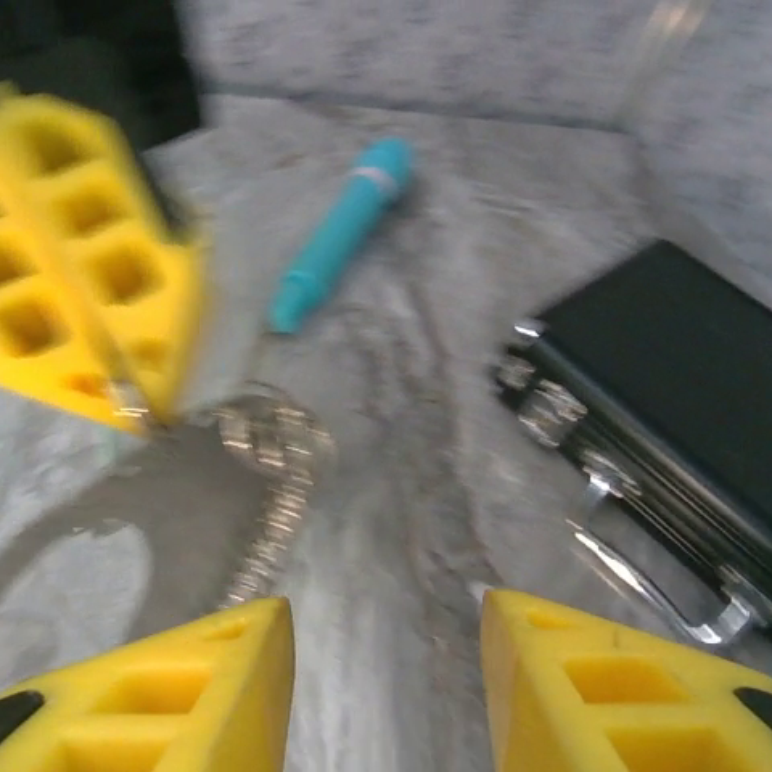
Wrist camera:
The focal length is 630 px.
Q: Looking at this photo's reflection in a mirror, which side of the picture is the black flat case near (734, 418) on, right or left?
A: left
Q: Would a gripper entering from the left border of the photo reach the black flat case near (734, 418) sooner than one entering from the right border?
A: no
